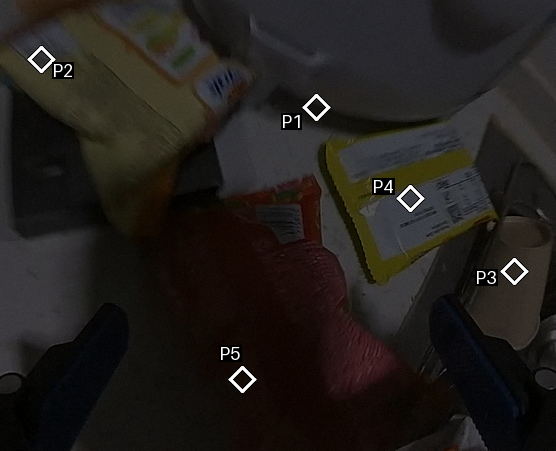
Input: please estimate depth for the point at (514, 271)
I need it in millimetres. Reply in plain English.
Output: It's 215 mm away.
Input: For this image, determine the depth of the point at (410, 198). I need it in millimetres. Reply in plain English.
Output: Its depth is about 188 mm.
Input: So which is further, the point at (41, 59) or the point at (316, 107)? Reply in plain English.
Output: That's the point at (316, 107).
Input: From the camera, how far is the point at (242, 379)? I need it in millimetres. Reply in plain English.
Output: Approximately 110 mm.
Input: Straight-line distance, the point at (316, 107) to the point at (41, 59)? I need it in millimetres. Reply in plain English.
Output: roughly 147 mm
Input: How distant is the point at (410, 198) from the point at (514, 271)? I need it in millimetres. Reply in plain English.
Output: Around 104 mm, point to point.
